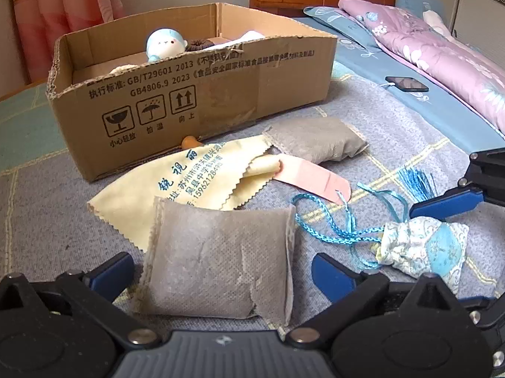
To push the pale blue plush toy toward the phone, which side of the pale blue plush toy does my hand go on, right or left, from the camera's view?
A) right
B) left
B
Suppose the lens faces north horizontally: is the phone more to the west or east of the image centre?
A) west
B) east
B
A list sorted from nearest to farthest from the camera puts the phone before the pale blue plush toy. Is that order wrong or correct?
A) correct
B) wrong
B
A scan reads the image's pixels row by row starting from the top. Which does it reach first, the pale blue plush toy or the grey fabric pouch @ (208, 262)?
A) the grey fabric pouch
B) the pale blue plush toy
B
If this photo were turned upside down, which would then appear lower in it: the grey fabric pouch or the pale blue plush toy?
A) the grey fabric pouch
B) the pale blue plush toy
B
